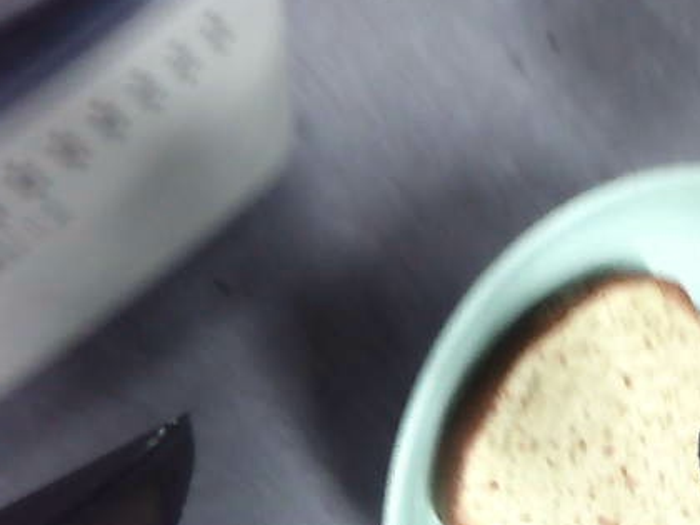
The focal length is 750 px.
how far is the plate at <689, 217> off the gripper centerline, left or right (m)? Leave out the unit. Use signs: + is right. 0.066
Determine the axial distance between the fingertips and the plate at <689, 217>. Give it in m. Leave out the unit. 0.088
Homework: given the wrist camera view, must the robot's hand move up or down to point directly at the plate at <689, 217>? up
